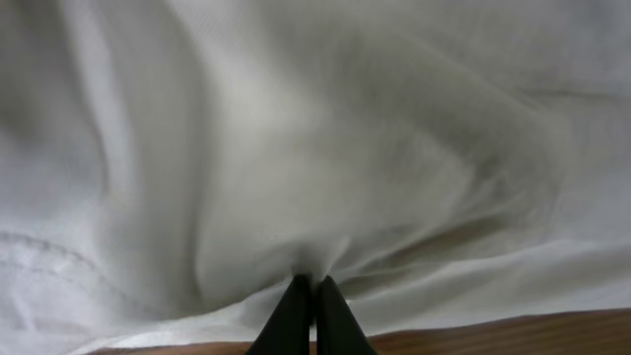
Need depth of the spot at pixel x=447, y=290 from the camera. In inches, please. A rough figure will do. 5
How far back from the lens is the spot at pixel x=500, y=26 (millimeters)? 78
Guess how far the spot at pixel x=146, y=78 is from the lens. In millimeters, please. 68
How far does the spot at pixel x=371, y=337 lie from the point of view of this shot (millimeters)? 125
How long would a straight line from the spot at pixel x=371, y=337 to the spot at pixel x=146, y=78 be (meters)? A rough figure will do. 0.12
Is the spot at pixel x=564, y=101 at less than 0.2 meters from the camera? yes
